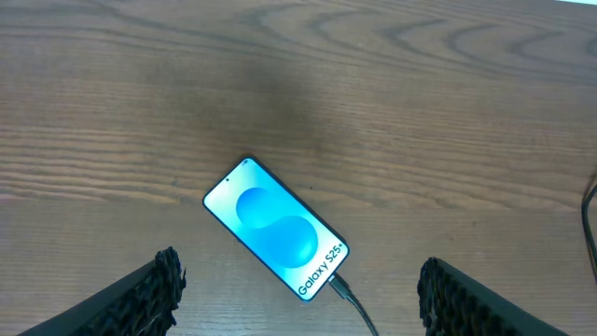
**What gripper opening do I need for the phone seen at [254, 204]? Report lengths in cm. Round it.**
about 8 centimeters

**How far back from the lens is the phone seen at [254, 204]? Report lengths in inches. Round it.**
about 13 inches

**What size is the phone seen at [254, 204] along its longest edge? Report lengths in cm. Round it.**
about 16 centimeters

